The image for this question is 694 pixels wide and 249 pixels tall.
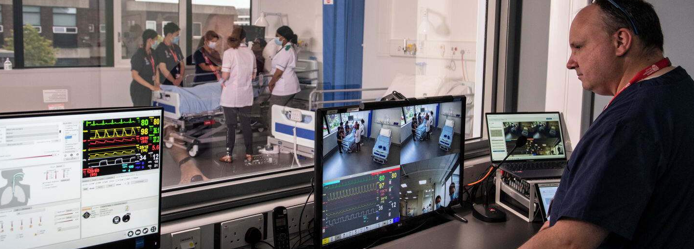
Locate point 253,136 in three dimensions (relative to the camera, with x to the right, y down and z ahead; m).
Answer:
(-0.60, 0.07, 3.12)

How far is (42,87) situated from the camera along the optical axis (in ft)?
6.89

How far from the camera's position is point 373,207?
5.12 feet

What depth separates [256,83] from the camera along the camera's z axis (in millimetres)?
3207

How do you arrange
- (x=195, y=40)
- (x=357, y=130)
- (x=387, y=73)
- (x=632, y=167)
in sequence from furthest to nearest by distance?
(x=387, y=73) → (x=195, y=40) → (x=357, y=130) → (x=632, y=167)

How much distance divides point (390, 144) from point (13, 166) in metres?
0.99

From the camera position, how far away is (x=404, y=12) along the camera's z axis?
391 centimetres

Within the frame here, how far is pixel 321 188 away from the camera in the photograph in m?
1.40

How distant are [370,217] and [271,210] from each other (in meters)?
0.34

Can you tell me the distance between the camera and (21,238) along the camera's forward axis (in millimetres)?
1053

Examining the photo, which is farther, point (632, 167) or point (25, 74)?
point (25, 74)

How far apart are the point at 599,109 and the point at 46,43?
8.97 feet

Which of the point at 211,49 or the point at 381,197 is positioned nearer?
the point at 381,197

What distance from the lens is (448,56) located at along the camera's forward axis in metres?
3.65

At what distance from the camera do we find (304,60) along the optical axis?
3.36m

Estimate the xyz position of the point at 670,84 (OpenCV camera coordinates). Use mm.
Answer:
(702, -86, 1063)

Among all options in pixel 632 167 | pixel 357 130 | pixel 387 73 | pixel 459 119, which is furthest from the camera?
pixel 387 73

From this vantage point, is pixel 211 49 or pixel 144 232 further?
pixel 211 49

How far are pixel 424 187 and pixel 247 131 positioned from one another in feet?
5.82

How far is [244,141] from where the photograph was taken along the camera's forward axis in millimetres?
3105

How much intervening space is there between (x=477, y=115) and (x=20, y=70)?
238cm

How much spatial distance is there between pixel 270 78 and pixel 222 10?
20.9 inches

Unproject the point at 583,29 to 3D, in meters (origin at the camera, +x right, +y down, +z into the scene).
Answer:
(0.56, -0.22, 1.16)
